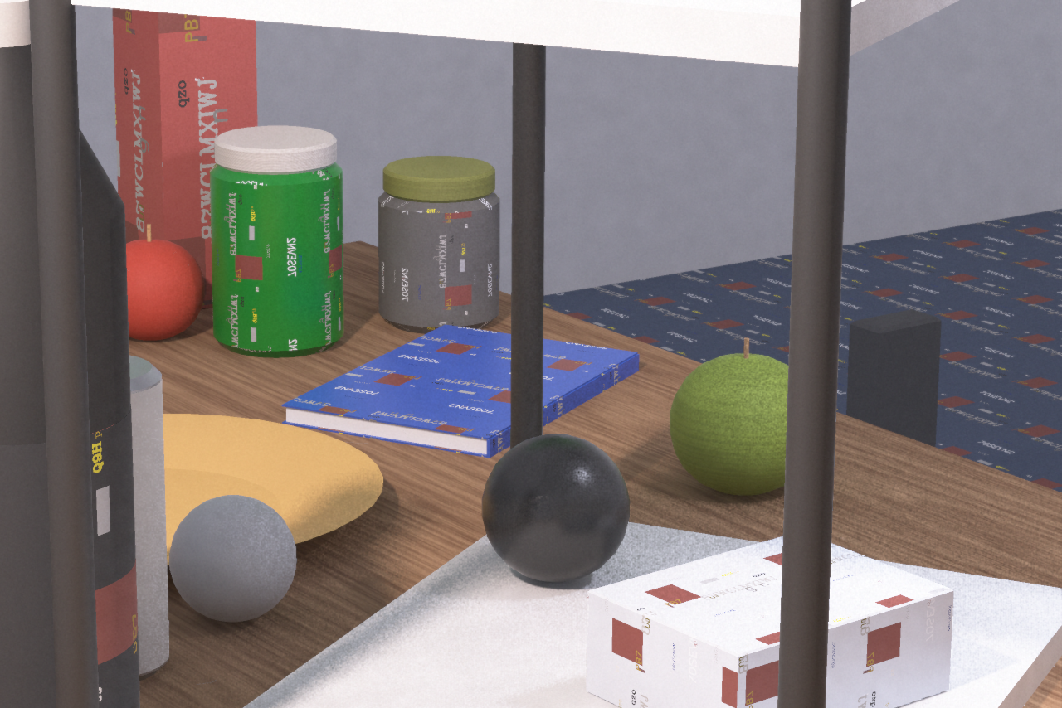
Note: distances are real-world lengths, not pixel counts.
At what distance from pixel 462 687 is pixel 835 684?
15.5 cm

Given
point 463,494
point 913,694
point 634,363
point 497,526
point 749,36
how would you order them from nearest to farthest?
point 749,36
point 913,694
point 497,526
point 463,494
point 634,363

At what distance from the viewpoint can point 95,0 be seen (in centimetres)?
101.0

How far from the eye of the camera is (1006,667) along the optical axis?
4.114ft

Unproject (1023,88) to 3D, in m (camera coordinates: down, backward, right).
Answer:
(-0.506, -5.692, 0.937)

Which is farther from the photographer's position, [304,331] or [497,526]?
[304,331]

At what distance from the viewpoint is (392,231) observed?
5.882ft

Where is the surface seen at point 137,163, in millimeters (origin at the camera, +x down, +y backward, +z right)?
(-118, -1852, -244)

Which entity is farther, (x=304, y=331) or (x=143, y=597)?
(x=304, y=331)

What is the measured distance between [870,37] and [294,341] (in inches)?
33.00

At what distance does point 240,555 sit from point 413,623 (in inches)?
3.24

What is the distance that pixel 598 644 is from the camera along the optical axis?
1.212 meters

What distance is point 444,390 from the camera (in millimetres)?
1653

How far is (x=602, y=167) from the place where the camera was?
5168 millimetres

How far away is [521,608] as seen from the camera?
4.317 ft

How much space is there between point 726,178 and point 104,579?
426.6cm

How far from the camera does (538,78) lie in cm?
138.5
